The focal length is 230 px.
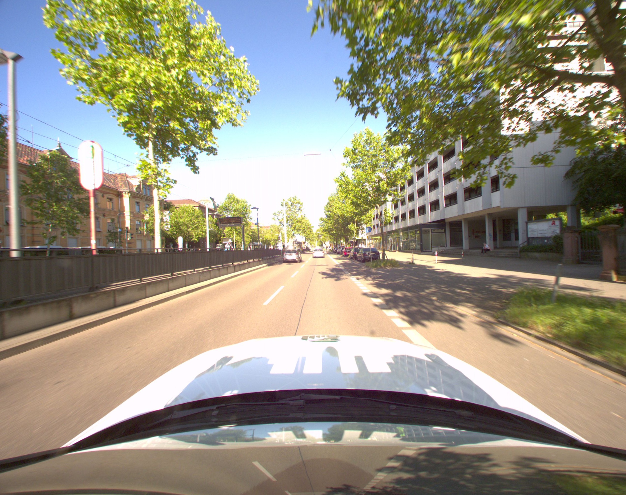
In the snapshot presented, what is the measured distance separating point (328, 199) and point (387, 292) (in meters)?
34.8

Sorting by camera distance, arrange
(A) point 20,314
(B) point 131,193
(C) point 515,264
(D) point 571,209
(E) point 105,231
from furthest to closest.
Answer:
(B) point 131,193 > (E) point 105,231 > (D) point 571,209 > (C) point 515,264 > (A) point 20,314

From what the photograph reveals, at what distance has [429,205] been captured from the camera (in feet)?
110

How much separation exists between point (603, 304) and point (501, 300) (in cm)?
166

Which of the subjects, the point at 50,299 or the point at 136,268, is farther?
the point at 136,268

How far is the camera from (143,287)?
6672 millimetres

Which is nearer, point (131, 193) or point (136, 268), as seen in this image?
point (136, 268)

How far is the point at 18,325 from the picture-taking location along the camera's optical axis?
388 cm

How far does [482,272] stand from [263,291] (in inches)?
403

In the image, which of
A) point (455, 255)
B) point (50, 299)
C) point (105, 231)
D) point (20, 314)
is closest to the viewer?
point (20, 314)

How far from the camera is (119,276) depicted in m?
6.05

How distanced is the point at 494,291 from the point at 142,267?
10319 millimetres

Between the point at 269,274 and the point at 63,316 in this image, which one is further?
the point at 269,274

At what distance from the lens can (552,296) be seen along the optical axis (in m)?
4.93

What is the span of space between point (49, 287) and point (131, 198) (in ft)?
184

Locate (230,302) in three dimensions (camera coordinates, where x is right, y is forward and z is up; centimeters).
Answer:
(-234, 631, -150)

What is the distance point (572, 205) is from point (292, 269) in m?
24.0

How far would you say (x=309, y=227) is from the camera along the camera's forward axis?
4710cm

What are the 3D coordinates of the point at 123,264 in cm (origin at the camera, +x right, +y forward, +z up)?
(-512, 617, -48)

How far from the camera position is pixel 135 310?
5610 millimetres

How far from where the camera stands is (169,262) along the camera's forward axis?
8.13 metres

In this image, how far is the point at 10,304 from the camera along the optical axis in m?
3.83

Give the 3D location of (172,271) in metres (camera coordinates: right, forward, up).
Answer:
(-5.07, 8.18, -0.86)
